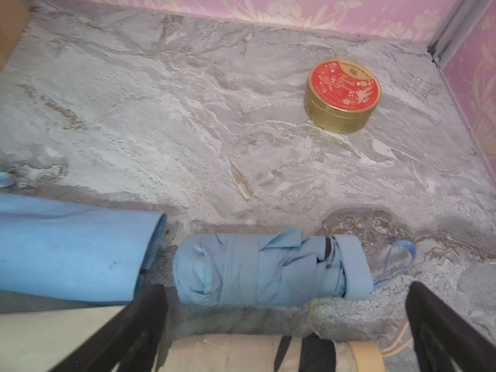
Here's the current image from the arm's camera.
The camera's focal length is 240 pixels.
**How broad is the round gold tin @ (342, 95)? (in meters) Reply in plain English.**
The true width of the round gold tin @ (342, 95) is 0.091 m.

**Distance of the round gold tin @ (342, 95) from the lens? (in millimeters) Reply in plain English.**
The distance between the lens and the round gold tin @ (342, 95) is 311 mm.

